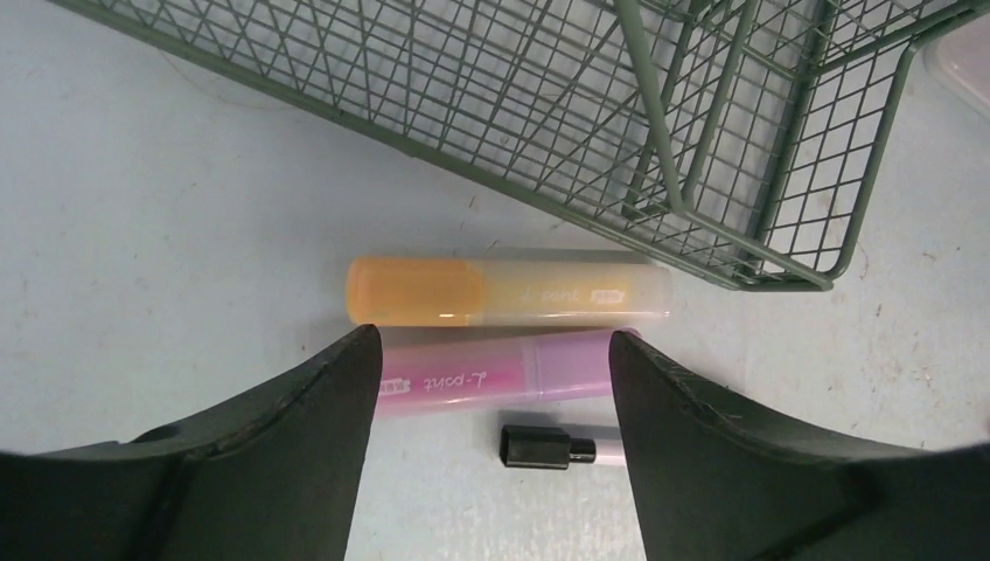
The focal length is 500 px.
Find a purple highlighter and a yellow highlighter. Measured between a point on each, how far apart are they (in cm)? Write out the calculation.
Purple highlighter: pixel (496, 373), depth ~ 17.1 cm
Yellow highlighter: pixel (406, 292), depth ~ 16.5 cm
Offset in the image plane ~ 4.0 cm
Depth offset = 17.1 - 16.5 = 0.6 cm
Distance = sqrt(offset in the image plane**2 + depth offset**2) = sqrt(4.0**2 + 0.6**2) = 4.0 cm
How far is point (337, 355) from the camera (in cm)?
11.8
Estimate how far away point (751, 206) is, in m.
0.205
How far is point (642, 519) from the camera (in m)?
0.118
